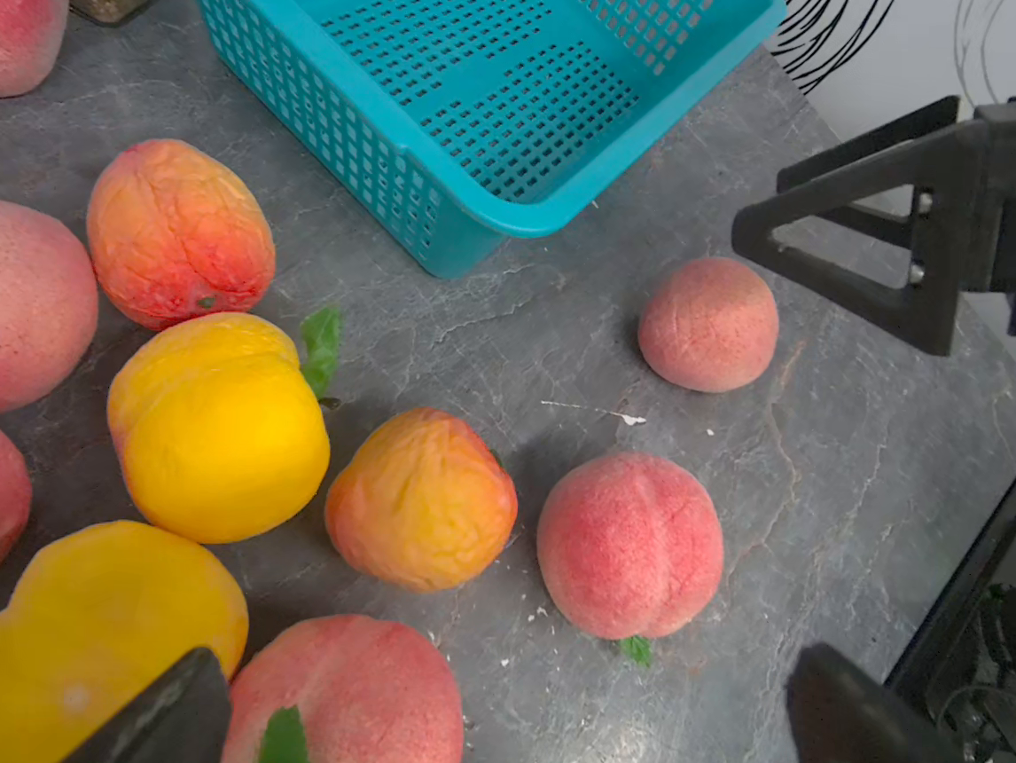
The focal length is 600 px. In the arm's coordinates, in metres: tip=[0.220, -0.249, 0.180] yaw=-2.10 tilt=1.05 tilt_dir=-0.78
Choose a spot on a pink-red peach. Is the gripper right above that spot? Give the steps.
Pink-red peach: pixel (340, 726)
Where the gripper would land: (368, 687)
Error right in the picture ≈ -0.008 m
Error up in the picture ≈ -0.010 m
Picture right, in the arm's axes = (cos(yaw), sin(yaw)) = (cos(-2.10), sin(-2.10)) = (-0.505, -0.863)
Picture up, in the arm's axes = (-sin(yaw), cos(yaw)) = (0.863, -0.505)
Move = error right × picture right + error up × picture up = -0.008 × (-0.505, -0.863) + (-0.010) × (0.863, -0.505) = (-0.005, 0.012) m
Target = tip + move = (0.220, -0.249) + (-0.005, 0.012) = (0.215, -0.237) m
Distance to move = √((-0.005)² + 0.012²) = 0.013 m
Lined up (within 0.02 m)? 0.013 < 0.02, so yes
